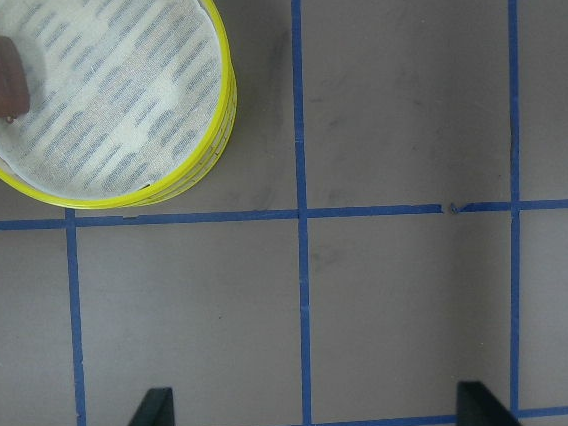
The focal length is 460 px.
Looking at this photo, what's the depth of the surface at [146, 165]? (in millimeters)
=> 400 millimeters.
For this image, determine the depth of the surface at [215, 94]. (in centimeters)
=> 40.0 centimeters.
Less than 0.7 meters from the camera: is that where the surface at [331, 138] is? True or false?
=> True.
